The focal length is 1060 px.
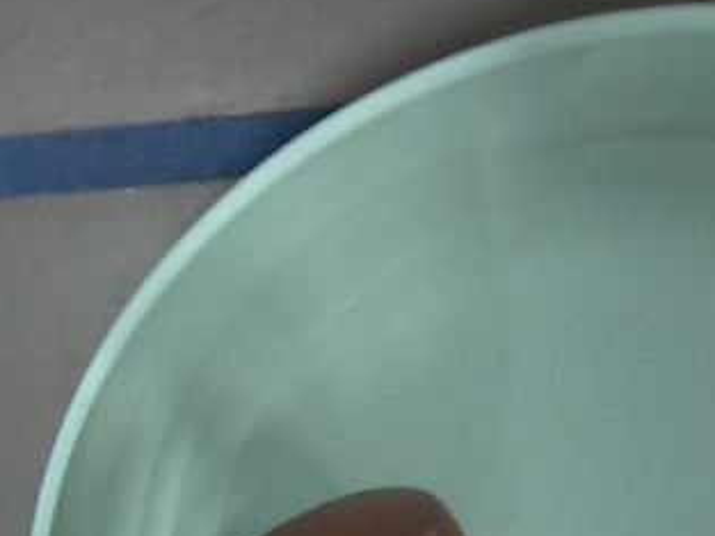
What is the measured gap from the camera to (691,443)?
0.583 feet

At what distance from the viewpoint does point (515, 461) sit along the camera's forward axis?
17.9cm

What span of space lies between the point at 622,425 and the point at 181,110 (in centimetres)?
8.9

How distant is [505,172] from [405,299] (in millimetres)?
26

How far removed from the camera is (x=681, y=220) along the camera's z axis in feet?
0.553

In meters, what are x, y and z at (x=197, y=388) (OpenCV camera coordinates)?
(-0.026, 0.019, 0.169)

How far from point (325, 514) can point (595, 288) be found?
0.184 feet

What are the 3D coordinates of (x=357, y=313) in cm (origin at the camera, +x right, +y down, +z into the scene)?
(0.0, 0.7, 17.2)

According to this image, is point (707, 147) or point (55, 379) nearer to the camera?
point (707, 147)

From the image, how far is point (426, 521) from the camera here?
155 millimetres

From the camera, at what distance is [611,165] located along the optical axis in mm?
164

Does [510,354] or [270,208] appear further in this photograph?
[510,354]

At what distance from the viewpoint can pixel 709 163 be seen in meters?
0.163

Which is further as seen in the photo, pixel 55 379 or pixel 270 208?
pixel 55 379

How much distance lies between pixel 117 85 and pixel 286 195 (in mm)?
40

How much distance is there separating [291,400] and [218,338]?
0.74 inches

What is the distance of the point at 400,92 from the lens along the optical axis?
0.144 m

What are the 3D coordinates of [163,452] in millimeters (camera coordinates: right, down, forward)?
(-32, 30, 172)

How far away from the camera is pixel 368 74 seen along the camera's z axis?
0.560 feet

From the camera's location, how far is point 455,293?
172 mm
